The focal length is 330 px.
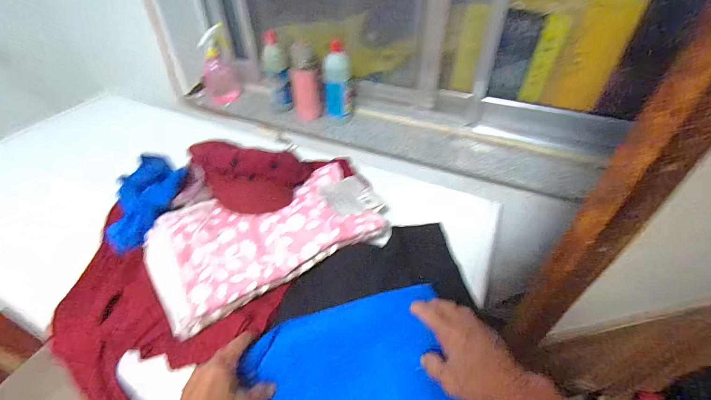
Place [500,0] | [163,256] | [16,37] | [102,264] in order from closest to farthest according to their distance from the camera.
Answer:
1. [163,256]
2. [102,264]
3. [500,0]
4. [16,37]

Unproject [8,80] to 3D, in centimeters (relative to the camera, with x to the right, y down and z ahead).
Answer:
(-112.1, -38.7, 106.2)

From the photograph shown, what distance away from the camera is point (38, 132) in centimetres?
80.9

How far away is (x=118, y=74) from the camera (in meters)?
1.32

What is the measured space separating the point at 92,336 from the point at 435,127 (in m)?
0.78

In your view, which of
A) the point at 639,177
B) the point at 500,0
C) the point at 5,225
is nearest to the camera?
the point at 639,177

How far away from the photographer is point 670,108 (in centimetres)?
24.4

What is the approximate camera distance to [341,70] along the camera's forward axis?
781mm

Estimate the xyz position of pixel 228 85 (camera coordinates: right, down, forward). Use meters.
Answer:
(-0.372, -0.337, 0.965)

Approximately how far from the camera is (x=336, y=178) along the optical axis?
60.0 cm

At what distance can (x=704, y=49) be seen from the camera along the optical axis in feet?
0.72

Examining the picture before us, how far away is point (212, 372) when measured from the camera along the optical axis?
12.77 inches

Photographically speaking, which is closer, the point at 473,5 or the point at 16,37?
the point at 473,5

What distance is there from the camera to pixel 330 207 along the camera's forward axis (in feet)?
1.70

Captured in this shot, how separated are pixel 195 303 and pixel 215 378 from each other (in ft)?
0.37

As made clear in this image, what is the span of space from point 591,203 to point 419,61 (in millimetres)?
578

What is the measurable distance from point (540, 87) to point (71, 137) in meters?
1.19

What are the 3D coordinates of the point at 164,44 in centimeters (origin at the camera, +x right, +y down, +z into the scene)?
(-52.5, -43.0, 90.7)

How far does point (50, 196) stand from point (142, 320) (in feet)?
2.43

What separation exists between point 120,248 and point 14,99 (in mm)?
1086

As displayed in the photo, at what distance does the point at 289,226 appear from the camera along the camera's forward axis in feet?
1.60

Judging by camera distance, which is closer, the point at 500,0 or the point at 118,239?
the point at 118,239
